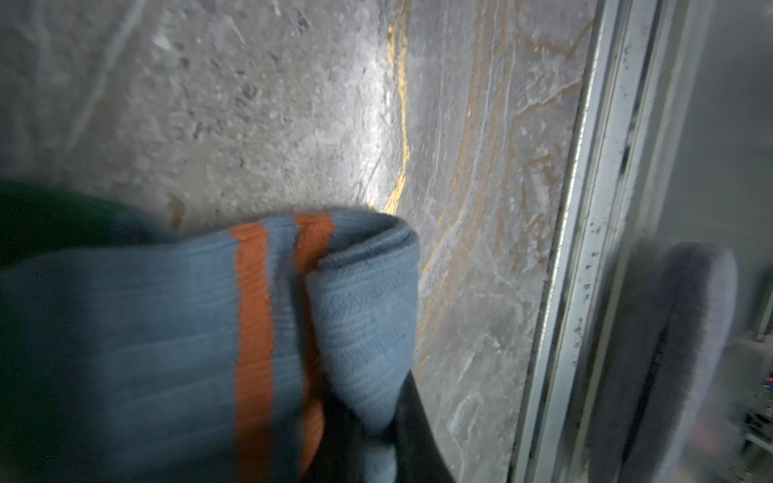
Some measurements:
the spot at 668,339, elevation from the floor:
1.2 inches
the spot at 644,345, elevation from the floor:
0.9 inches
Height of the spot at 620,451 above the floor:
1.0 inches
